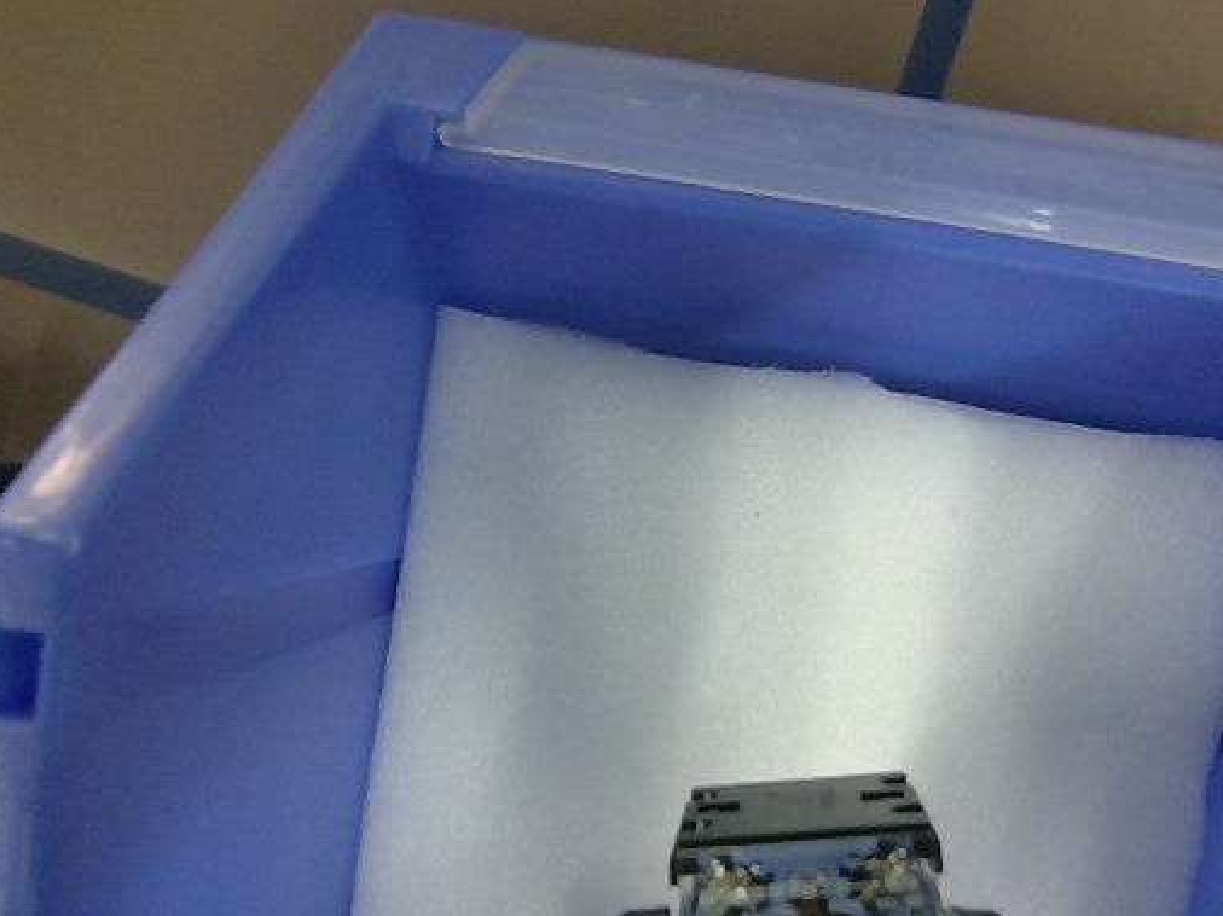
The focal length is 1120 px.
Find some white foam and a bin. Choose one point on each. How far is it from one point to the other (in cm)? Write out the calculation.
White foam: pixel (685, 574), depth ≈ 23.2 cm
Bin: pixel (184, 571), depth ≈ 15.1 cm
Difference across the image ≈ 6.4 cm
Depth difference = 23.2 - 15.1 = 8.1 cm
Total distance = sqrt(difference across the image^2 + depth difference^2) = sqrt(6.4^2 + 8.1^2) = 10.3 cm
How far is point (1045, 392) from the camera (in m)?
0.227
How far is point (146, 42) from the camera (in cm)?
25.9
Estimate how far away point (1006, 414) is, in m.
0.230
